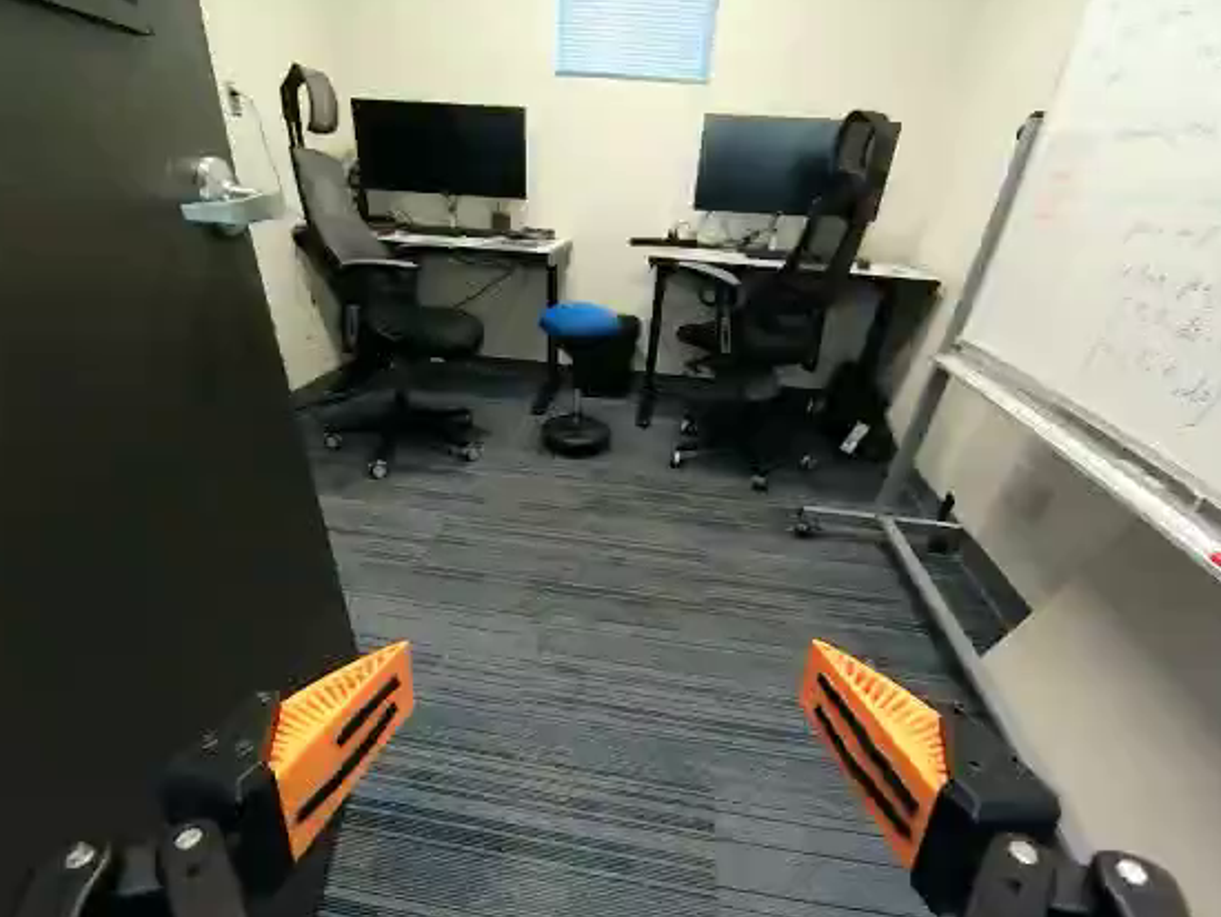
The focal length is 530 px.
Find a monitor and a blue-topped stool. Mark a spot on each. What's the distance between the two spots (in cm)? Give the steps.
Monitor: pixel (436, 147), depth: about 247.2 cm
Blue-topped stool: pixel (589, 334), depth: about 207.1 cm
Difference across the image: about 126.7 cm
Depth difference = 247.2 - 207.1 = 40.1 cm
Total distance = sqrt(difference across the image^2 + depth difference^2) = sqrt(126.7^2 + 40.1^2) = 132.9 cm
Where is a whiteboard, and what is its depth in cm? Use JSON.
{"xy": [1133, 289], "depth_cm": 93.6}
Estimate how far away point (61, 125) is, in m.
0.383
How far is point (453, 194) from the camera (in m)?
2.599
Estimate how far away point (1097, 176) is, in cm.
104.9
